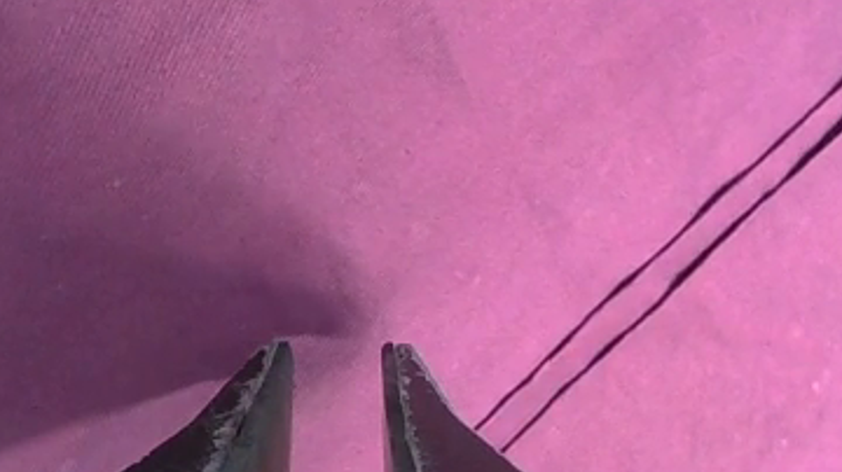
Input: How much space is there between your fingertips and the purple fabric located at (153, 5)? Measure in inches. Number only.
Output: 2.5
